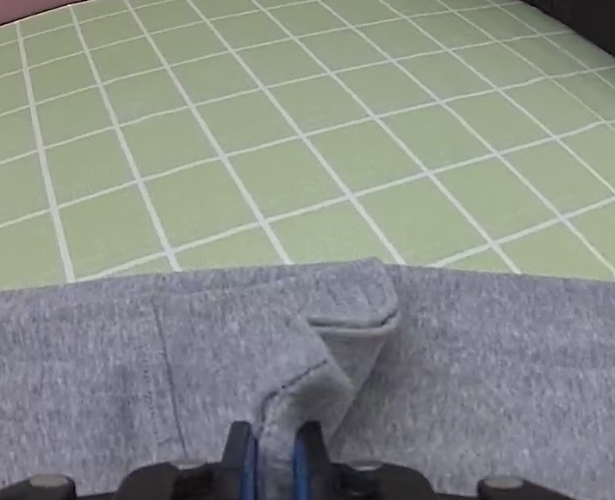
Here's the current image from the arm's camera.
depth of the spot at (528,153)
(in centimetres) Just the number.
28.4
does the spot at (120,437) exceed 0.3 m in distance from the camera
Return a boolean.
false
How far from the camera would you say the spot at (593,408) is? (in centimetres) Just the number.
18.5
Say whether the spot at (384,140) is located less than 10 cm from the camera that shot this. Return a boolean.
false
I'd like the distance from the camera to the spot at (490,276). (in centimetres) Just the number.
22.3
